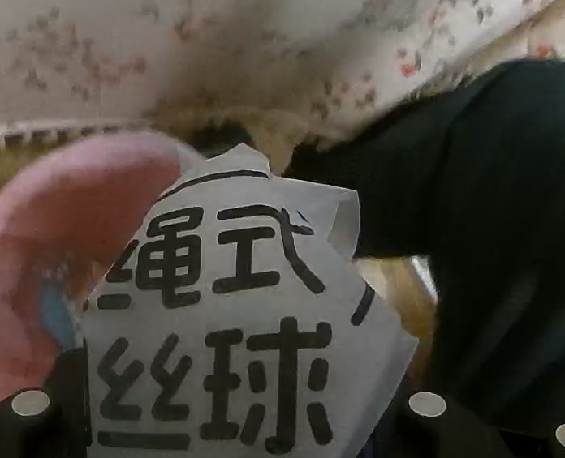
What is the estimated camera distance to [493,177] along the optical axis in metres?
0.34

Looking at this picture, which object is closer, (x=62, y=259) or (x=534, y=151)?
(x=534, y=151)

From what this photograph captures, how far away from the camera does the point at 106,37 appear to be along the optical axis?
0.29 metres

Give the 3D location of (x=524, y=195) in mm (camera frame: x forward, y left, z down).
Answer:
(324, -172, -21)

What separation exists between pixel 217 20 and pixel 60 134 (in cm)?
20.0

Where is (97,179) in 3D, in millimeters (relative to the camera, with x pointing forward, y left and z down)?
(422, 164, -43)

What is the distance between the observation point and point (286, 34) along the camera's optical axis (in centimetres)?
35.8

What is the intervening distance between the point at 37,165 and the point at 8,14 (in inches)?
6.54

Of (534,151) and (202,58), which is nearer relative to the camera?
(534,151)

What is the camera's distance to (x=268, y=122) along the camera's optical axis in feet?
1.73

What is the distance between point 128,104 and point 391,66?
9.50 inches

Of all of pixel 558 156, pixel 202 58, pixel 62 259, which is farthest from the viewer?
pixel 62 259

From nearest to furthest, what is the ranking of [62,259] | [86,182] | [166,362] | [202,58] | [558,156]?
1. [166,362]
2. [558,156]
3. [202,58]
4. [86,182]
5. [62,259]

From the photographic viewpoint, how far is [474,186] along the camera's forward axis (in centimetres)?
35.6

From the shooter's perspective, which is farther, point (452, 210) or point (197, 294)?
point (452, 210)

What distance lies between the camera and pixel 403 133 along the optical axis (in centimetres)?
43.0

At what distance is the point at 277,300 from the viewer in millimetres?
67

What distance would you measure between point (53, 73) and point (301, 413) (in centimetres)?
32.7

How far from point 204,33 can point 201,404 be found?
309mm

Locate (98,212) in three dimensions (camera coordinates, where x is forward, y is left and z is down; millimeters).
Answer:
(494, 190, -16)

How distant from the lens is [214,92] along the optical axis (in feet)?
1.41

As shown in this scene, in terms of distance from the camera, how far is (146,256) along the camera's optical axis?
0.250 ft

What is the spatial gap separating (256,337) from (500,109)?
0.35 metres
